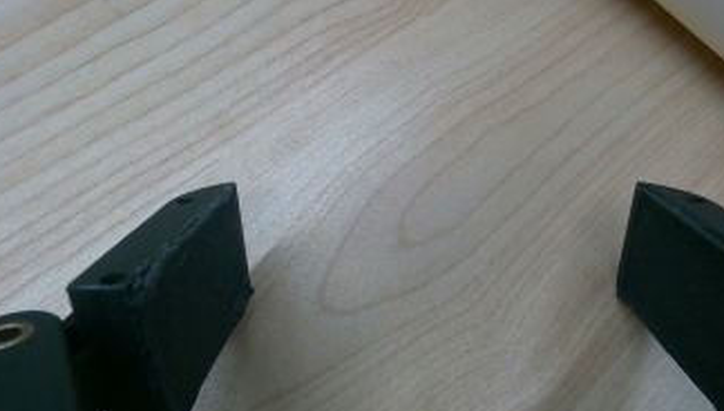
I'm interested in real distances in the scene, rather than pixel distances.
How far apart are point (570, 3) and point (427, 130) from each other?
0.063 meters

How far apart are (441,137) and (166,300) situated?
76mm

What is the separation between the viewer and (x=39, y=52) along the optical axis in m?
0.138

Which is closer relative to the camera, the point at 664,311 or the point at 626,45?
the point at 664,311

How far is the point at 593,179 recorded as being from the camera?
115mm

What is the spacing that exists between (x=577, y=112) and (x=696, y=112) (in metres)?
0.033

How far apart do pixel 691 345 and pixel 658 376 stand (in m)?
0.027

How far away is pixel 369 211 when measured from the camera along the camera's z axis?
0.114m

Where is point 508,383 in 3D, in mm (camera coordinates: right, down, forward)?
(30, 36, 95)

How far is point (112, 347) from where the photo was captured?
68 millimetres

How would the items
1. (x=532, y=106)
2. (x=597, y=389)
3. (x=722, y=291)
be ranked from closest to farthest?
1. (x=722, y=291)
2. (x=597, y=389)
3. (x=532, y=106)

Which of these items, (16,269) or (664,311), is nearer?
(664,311)

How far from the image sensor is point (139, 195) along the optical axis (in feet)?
0.387

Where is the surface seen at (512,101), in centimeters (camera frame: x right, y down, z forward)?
(4.0, -2.7, 12.6)

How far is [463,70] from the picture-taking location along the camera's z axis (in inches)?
5.15

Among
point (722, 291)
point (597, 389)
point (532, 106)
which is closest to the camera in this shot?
point (722, 291)

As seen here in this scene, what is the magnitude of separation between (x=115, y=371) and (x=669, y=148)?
0.129m

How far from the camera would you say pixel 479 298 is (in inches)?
4.07

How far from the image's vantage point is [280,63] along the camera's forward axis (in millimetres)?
134

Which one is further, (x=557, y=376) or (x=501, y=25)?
(x=501, y=25)

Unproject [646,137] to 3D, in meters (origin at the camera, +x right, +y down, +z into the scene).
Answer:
(0.074, -0.018, 0.120)

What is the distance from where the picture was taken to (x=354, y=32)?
0.451 ft

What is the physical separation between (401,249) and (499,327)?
0.090 feet
